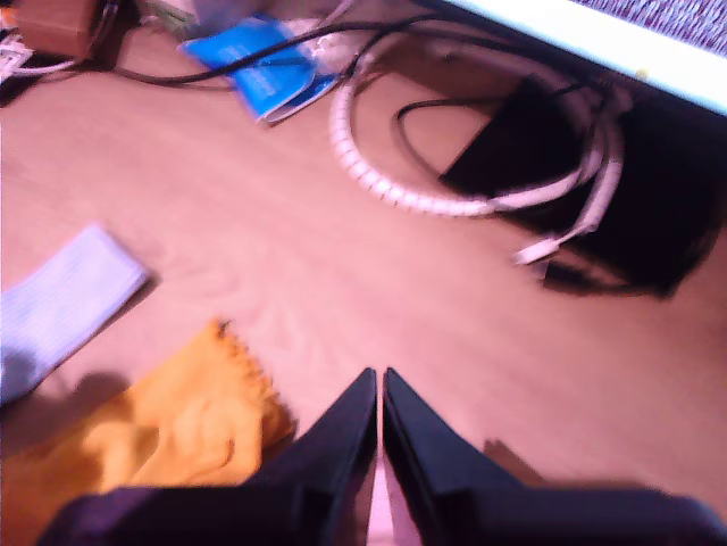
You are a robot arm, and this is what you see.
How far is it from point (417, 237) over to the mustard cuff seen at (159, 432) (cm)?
21.0 cm.
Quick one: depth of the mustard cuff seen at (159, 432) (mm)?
280 mm.
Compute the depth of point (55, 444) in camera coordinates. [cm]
28.1 cm.
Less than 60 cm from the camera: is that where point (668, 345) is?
Yes.
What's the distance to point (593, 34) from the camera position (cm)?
29.1 cm.
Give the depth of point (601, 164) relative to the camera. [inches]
15.3 in.
